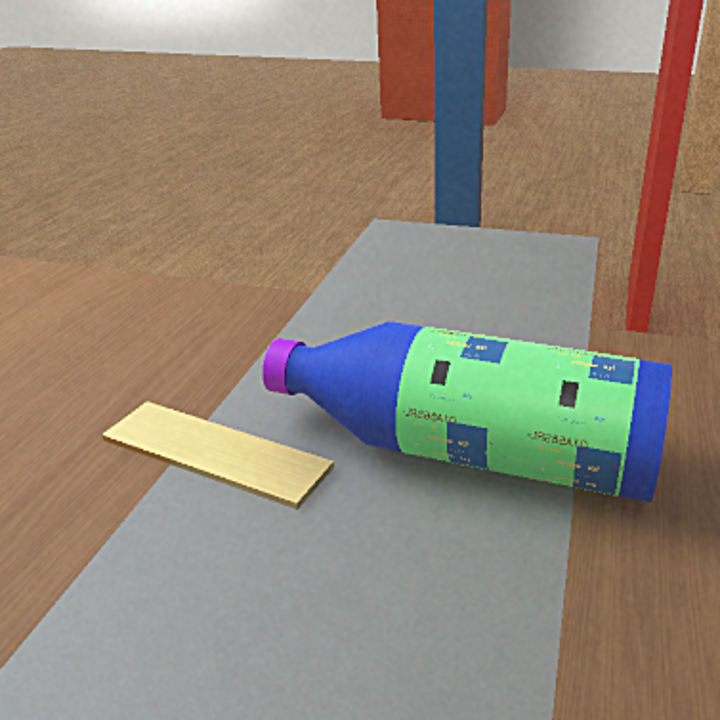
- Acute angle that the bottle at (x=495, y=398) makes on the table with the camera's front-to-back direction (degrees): 66 degrees
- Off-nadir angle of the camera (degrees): 58 degrees
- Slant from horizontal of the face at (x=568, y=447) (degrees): 79 degrees
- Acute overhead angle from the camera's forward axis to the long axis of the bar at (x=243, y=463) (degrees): 58 degrees
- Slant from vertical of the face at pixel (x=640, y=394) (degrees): 64 degrees
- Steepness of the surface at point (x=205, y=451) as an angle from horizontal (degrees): 0 degrees
